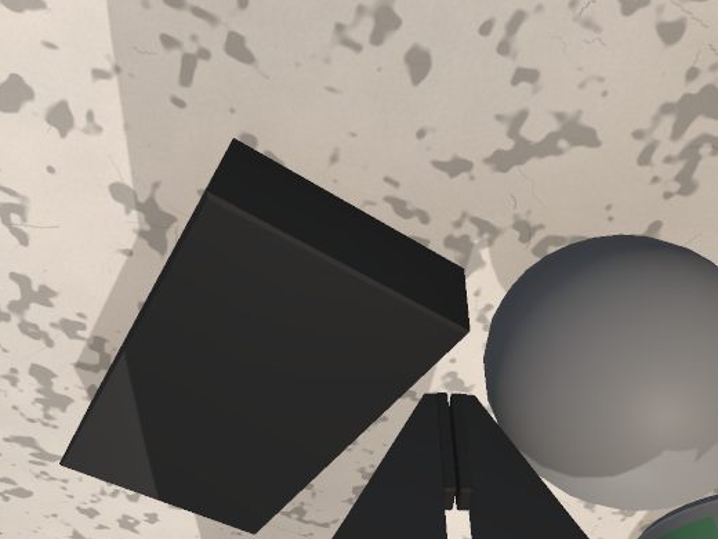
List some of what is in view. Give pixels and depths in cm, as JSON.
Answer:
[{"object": "box", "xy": [265, 346], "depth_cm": 14.1}, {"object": "ball", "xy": [631, 372], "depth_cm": 10.4}]

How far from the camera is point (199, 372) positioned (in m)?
0.15

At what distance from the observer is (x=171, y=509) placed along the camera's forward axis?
0.23m

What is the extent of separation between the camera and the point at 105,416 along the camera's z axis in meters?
0.16

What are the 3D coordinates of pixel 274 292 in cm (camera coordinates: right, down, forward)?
(-1.8, 0.5, 13.1)

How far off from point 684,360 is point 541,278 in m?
0.03

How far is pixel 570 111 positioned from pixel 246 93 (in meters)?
0.07

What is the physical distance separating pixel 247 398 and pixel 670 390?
0.10 metres

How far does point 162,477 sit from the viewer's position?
177 mm

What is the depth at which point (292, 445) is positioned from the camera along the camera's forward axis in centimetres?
16.3

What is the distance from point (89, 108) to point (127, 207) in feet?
0.08

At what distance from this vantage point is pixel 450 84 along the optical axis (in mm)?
125

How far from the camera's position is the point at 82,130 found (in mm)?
137

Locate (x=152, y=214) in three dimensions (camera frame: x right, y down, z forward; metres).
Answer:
(-0.049, -0.013, 0.150)

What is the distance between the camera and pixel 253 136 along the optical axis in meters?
0.14
